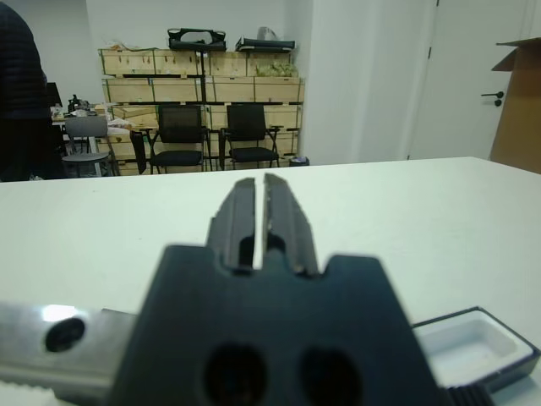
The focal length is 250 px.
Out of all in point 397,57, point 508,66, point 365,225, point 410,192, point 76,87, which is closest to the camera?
point 365,225

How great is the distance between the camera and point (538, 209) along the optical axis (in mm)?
396

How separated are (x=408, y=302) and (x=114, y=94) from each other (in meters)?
3.114

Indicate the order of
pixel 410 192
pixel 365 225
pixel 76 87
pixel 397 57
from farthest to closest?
pixel 76 87 → pixel 397 57 → pixel 410 192 → pixel 365 225

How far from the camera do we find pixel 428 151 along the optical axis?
86.95 inches

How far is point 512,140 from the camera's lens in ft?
3.912

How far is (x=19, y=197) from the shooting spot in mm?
459

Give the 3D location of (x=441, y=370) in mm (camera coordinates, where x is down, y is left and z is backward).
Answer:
(107, -119, -158)

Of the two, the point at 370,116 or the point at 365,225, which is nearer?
the point at 365,225

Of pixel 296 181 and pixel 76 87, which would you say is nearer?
pixel 296 181

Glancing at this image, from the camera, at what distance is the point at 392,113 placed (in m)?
2.456

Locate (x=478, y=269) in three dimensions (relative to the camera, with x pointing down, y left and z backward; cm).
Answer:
(7.0, -23.9, -26.5)

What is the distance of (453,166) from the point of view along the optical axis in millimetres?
624

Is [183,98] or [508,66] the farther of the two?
[183,98]

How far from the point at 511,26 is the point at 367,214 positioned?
6.694 ft

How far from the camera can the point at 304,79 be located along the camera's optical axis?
2.463 m

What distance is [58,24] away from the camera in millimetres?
2740

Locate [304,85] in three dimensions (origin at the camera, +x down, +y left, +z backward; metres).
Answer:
(-1.196, -0.465, -2.488)

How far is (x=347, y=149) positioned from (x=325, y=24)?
45.48 inches

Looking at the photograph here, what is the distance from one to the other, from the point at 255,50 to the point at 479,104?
198.1 centimetres

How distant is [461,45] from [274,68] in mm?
1599

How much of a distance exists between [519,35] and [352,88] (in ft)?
3.990

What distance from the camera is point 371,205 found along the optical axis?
1.371ft
